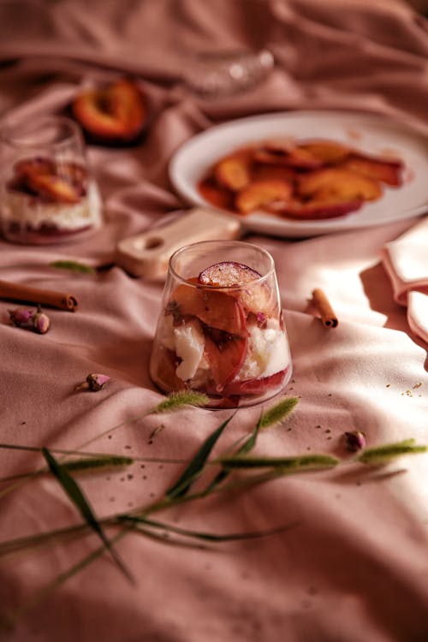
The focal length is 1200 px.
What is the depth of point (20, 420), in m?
0.677
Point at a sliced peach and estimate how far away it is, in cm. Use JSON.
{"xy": [339, 185], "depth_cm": 90.2}
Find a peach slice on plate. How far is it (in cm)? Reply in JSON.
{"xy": [319, 208], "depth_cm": 86.7}
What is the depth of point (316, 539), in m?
0.593
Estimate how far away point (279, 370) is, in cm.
68.5
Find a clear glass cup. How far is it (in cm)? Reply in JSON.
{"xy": [222, 326], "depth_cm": 65.7}
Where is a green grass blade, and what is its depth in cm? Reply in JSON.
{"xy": [206, 534], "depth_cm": 58.8}
